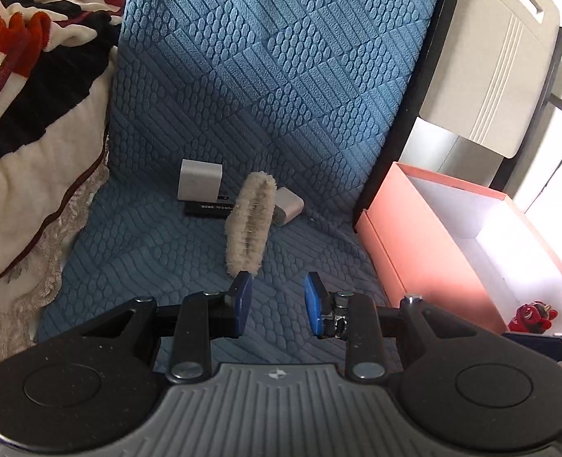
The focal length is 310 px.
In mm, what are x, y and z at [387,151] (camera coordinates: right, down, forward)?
(143, -102, 391)

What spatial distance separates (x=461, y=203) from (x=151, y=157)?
48.3 cm

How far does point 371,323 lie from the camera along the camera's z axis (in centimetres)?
8.4

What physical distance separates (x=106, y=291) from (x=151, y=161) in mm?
177

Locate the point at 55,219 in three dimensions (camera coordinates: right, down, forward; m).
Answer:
(-0.203, -0.005, 0.223)

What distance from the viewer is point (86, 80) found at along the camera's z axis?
0.825ft

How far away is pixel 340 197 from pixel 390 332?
0.348 meters

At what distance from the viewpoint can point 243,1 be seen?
0.853 ft

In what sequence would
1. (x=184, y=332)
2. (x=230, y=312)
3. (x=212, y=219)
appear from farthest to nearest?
(x=212, y=219), (x=230, y=312), (x=184, y=332)

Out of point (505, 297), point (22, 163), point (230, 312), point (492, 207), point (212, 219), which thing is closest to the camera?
point (230, 312)

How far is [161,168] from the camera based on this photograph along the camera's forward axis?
367mm

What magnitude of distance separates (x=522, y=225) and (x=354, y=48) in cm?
42.8

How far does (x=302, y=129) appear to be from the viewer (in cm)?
37.4

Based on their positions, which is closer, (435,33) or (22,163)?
(22,163)

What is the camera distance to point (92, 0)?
316 mm

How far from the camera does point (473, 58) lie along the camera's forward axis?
1.069ft

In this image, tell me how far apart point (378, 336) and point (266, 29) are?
12.76 inches

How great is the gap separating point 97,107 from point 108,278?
0.180 metres

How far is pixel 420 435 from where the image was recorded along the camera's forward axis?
0.042 m

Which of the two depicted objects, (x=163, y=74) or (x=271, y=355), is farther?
(x=163, y=74)

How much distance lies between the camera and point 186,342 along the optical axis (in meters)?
0.073

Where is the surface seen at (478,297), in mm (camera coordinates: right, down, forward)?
(180, 66, 237)

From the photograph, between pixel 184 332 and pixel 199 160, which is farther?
pixel 199 160
